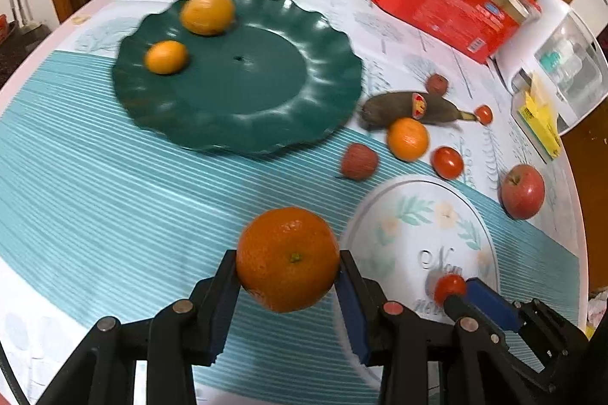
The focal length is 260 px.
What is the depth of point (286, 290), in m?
0.10
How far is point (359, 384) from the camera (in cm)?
14.7
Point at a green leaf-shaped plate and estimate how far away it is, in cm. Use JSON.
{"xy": [267, 85], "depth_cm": 22.6}
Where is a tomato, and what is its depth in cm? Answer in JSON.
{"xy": [446, 161], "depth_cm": 21.7}
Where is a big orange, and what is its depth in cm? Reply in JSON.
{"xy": [289, 257], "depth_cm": 9.6}
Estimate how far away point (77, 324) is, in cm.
12.3
